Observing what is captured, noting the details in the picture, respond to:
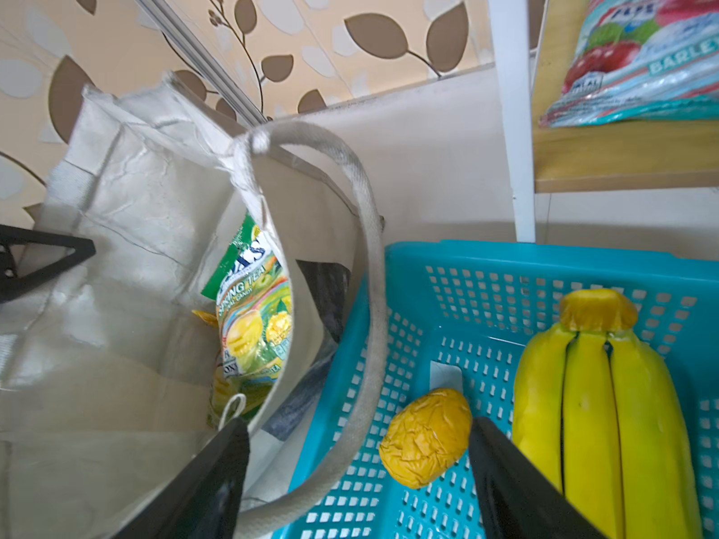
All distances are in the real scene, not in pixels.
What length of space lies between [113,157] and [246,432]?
0.314 metres

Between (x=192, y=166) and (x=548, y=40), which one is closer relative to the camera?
(x=548, y=40)

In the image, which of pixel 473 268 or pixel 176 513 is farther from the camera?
pixel 473 268

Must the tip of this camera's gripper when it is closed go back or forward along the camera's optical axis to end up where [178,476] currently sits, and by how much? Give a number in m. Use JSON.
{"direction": "back", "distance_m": 0.025}

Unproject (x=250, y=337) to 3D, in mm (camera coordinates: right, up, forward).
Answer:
(-95, -55, 264)

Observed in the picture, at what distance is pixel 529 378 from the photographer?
0.769 ft

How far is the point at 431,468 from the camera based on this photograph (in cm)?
23.9

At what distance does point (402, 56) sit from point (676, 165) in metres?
0.511

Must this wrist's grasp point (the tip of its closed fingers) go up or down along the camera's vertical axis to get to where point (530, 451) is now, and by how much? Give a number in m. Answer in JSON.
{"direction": "down", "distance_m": 0.073}

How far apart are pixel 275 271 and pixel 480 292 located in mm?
181

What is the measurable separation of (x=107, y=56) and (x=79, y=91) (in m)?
0.086

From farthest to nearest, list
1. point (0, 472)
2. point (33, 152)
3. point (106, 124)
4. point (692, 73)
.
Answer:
1. point (33, 152)
2. point (106, 124)
3. point (0, 472)
4. point (692, 73)

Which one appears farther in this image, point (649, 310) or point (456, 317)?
point (456, 317)

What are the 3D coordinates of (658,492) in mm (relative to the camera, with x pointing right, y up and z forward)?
(175, -122, 179)

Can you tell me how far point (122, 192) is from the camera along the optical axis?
0.995 feet

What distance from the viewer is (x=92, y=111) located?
270 mm

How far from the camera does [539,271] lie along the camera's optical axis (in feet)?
0.681

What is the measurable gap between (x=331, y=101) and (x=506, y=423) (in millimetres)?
668

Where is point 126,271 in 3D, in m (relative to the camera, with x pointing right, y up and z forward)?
(-0.250, -0.002, 0.326)

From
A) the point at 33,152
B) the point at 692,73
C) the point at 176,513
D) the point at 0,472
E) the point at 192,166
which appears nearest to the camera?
the point at 176,513

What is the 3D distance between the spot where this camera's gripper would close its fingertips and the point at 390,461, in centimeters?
18.8

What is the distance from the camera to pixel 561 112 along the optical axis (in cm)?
15.5

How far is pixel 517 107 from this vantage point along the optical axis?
0.129 meters

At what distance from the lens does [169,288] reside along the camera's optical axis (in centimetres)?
35.8

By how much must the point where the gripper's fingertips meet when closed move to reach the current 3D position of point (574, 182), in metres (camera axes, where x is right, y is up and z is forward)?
(0.114, 0.091, 0.063)

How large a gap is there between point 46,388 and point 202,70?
717mm

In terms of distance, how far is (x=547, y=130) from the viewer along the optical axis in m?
0.175
